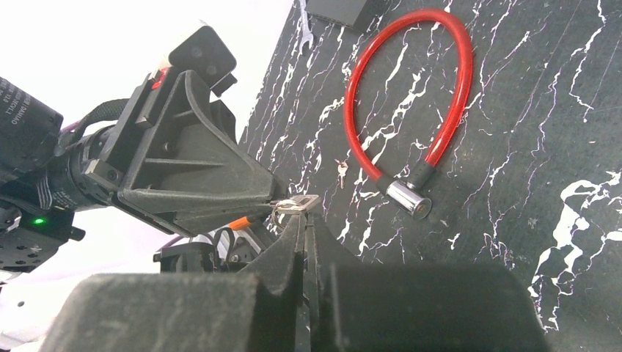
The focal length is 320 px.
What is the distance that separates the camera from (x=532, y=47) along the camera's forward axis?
273mm

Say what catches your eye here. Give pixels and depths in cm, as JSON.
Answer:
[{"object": "key", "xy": [297, 204], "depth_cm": 15.5}]

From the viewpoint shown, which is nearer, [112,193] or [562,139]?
[112,193]

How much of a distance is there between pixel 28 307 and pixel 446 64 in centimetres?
54.7

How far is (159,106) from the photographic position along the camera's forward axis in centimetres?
19.6

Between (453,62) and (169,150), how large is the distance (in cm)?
29.0

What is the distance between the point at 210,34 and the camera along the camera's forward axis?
24.1 cm

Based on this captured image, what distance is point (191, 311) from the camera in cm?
3.2

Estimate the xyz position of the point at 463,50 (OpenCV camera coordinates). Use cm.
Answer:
(15.0, -12.7, 31.2)

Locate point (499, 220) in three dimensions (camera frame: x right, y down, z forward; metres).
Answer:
(0.155, 0.034, 0.261)

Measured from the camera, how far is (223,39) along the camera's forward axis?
65.1cm

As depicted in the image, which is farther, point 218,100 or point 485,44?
point 485,44

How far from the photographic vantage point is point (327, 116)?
468mm

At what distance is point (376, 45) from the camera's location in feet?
1.36

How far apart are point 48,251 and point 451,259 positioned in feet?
1.11

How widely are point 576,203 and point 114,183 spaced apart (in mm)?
302

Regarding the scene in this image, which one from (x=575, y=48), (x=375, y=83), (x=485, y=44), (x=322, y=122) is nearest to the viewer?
(x=575, y=48)

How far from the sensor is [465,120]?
0.30 m
